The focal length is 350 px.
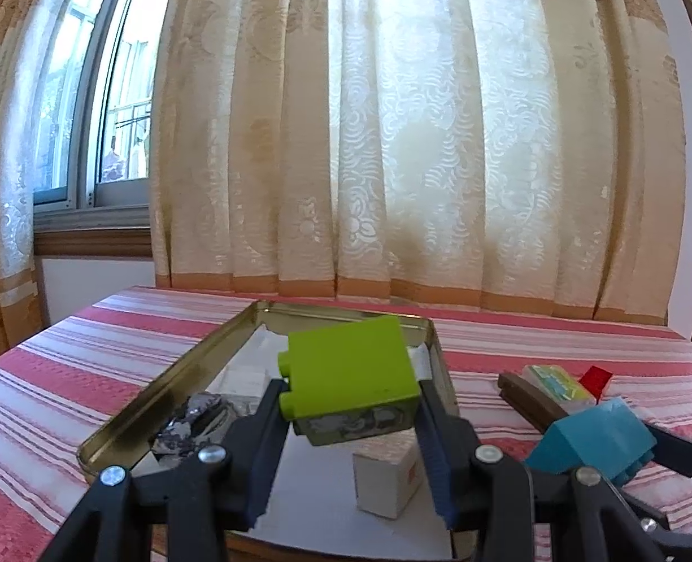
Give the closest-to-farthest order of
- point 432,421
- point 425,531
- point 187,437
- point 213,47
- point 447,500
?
point 447,500, point 432,421, point 425,531, point 187,437, point 213,47

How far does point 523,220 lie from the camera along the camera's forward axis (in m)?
0.52

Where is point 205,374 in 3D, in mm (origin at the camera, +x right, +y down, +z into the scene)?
(-120, 79, 270)

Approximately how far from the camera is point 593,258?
0.53 m

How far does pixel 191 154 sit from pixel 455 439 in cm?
57.5

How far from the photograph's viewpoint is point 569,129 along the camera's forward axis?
0.48 meters

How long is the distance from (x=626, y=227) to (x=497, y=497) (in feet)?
2.21

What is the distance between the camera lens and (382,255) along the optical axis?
0.55 m

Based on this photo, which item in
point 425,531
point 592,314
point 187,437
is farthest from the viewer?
point 592,314

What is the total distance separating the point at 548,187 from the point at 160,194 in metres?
0.67

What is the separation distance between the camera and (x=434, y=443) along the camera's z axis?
0.08m

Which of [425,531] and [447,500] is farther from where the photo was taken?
[425,531]

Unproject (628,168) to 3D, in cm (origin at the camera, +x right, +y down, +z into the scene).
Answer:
(52.3, -22.0, 45.8)

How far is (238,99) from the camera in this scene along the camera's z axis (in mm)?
479

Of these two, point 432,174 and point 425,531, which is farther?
point 432,174

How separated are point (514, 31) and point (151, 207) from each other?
0.71 meters

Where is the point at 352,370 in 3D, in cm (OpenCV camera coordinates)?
(0.2, 2.7, 10.4)

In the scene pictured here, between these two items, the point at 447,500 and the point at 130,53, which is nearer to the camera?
the point at 447,500

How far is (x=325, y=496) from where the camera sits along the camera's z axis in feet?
0.57

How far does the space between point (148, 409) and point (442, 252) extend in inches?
18.73

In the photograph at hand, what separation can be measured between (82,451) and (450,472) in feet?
0.56

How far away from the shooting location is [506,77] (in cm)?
46.2

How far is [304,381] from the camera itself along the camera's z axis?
103mm
